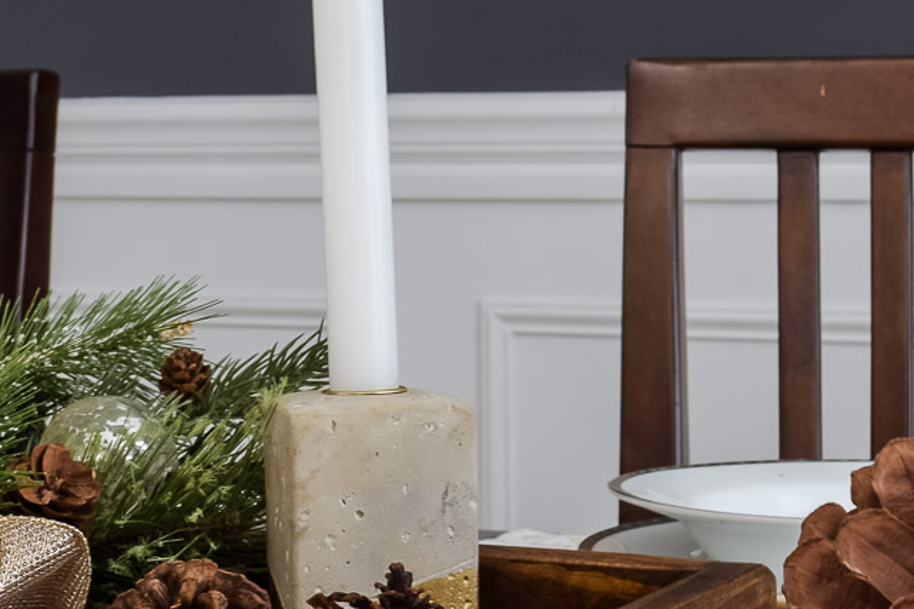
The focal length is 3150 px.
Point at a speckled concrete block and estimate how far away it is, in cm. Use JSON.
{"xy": [372, 497], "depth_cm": 106.5}
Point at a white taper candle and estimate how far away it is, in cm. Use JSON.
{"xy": [347, 40], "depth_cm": 108.1}
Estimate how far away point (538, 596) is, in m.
1.16
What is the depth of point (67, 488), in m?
1.13
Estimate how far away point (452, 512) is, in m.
1.08
